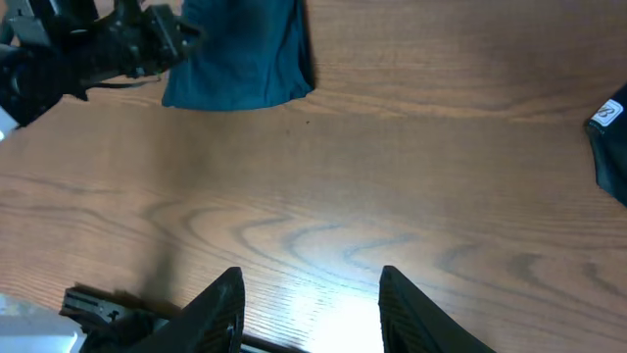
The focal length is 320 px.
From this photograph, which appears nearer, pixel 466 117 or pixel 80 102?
pixel 466 117

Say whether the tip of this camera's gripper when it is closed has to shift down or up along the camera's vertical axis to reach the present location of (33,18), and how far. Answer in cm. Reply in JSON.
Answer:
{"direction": "up", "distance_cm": 18.2}

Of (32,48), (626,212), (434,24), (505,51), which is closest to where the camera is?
(32,48)

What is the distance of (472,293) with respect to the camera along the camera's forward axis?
431mm

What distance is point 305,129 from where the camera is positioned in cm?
54.3

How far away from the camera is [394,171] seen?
1.600 ft

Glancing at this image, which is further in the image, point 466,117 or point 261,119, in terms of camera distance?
point 261,119

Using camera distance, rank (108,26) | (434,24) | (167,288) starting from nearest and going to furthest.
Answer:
1. (108,26)
2. (434,24)
3. (167,288)

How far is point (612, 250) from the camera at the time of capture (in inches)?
15.41

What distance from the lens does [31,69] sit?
288 mm

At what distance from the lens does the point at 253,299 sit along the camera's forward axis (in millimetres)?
527

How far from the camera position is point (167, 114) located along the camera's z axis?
64.0 cm

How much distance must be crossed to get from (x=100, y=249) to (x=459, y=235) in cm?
67.2

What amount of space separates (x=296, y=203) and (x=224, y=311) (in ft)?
1.475

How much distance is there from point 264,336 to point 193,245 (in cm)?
20.2

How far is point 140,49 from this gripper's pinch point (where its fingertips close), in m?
0.399

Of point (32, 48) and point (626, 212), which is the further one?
point (626, 212)

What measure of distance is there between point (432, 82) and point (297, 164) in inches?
9.82

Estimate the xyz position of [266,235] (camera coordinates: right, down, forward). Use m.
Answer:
(-0.073, 0.102, 0.536)

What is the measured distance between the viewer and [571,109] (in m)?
0.427

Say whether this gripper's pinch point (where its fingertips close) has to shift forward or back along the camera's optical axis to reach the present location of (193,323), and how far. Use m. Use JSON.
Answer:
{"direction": "back", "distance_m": 0.030}

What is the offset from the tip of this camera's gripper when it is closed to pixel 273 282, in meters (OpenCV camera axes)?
(-0.060, 0.141, 0.425)

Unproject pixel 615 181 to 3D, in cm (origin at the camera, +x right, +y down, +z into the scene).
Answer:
(38.5, 0.9, 39.7)

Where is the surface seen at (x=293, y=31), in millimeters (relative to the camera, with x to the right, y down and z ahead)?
(-30, -254, 562)

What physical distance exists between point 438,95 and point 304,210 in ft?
0.904

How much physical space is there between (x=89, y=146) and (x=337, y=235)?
585 millimetres

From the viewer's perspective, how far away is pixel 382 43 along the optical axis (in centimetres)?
52.4
